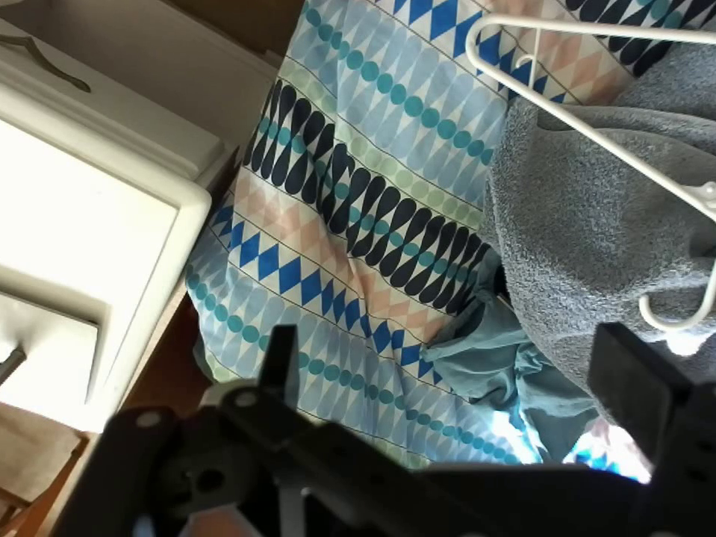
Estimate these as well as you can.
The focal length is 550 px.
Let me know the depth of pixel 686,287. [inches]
20 in
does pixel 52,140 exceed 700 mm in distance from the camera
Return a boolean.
false
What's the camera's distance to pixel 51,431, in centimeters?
170 cm
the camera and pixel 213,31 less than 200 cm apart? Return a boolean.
true
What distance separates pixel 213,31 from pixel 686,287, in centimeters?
78 cm
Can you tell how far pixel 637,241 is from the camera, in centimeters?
49 cm
